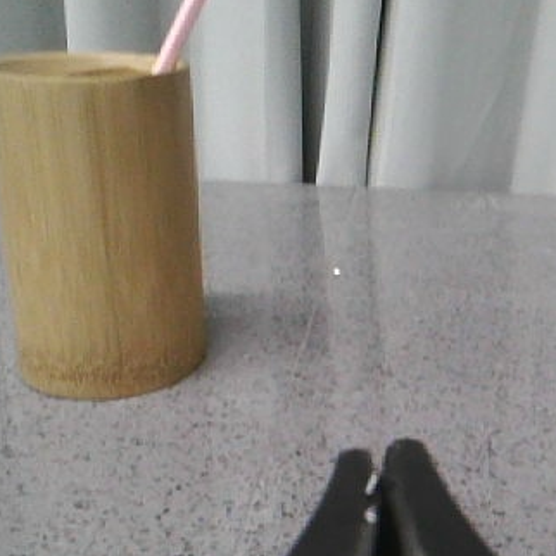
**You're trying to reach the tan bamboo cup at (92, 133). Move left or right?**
left

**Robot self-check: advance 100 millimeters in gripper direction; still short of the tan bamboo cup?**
yes

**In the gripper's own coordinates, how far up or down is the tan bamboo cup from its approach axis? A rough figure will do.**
up: 11 millimeters

